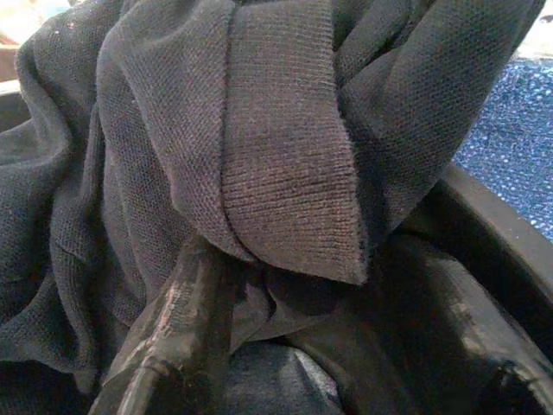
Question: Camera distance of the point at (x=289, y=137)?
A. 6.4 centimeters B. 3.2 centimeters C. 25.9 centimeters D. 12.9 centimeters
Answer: A

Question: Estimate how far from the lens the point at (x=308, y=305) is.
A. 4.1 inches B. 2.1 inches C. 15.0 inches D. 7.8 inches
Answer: A

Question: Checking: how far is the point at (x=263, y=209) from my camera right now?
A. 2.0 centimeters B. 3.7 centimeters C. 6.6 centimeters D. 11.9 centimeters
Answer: C

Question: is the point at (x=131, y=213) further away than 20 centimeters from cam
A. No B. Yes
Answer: A

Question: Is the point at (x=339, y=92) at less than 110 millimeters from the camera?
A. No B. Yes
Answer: B

